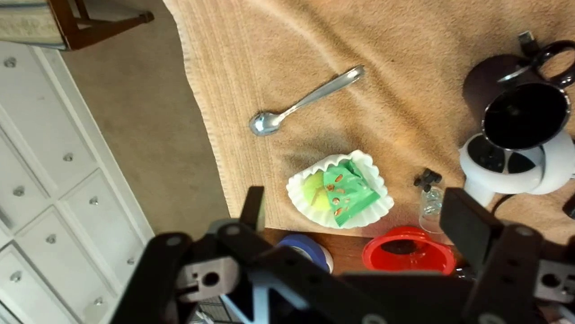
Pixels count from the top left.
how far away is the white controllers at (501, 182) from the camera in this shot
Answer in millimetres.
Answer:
About 390 millimetres.
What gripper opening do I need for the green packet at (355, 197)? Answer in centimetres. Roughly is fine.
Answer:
About 7 centimetres.
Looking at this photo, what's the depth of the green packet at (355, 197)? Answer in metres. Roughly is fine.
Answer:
About 0.51 metres.
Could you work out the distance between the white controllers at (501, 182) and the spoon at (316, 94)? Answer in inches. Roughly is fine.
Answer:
About 10 inches.
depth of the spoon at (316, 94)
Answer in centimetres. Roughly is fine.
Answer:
About 48 centimetres.
